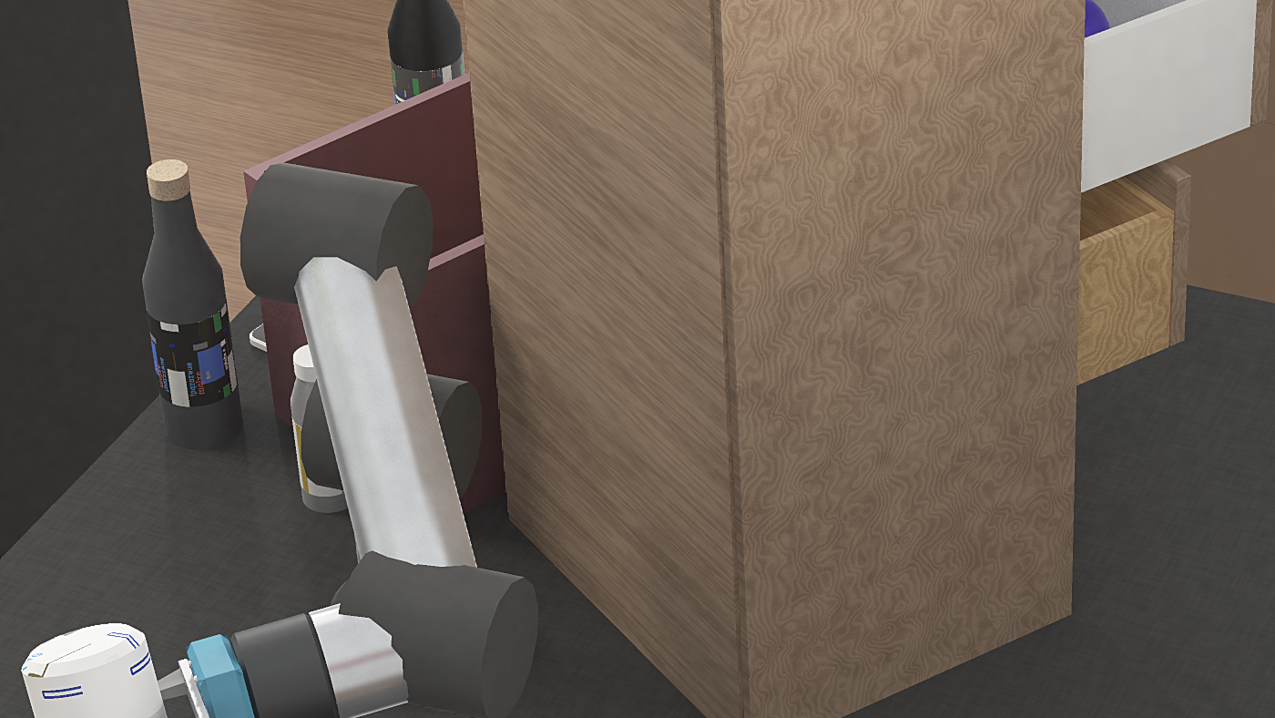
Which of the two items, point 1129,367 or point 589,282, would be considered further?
point 1129,367

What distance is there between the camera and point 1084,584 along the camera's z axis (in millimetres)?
2613

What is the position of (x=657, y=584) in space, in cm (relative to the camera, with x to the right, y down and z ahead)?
(1.3, 15.3, 251.1)

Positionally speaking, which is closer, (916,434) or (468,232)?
(916,434)

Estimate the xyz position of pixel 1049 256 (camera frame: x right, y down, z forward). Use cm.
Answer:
(26.8, -6.7, 239.9)

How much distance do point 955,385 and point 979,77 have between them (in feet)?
0.75

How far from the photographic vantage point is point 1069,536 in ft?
8.35

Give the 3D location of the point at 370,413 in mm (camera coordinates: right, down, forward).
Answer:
(-163, 33, 2249)

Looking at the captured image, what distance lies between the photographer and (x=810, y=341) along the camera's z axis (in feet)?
7.61

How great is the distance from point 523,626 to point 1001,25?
0.47 metres

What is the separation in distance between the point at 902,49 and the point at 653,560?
1.452ft

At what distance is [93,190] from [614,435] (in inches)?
37.11

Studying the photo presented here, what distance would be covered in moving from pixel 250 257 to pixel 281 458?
18.69 inches

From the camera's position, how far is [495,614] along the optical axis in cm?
215.7

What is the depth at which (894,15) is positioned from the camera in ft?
7.30

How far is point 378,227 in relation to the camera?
2300mm

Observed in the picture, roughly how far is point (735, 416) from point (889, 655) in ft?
0.88

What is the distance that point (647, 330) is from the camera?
2.38m

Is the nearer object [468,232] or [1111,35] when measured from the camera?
[1111,35]

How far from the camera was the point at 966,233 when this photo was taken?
7.703 ft

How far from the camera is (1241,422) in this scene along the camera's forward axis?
276.1cm
